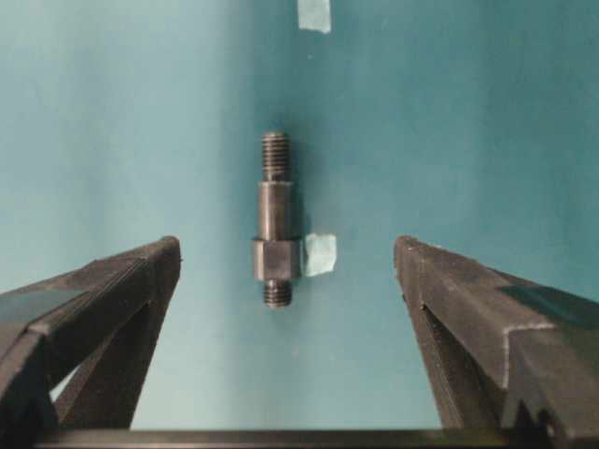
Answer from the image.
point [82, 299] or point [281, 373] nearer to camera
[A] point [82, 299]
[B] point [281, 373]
[A]
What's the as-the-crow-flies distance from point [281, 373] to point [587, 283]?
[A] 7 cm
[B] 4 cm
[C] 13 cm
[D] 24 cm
[C]
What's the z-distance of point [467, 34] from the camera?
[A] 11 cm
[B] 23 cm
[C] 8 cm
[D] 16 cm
[B]
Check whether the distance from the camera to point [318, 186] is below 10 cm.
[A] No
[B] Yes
[A]
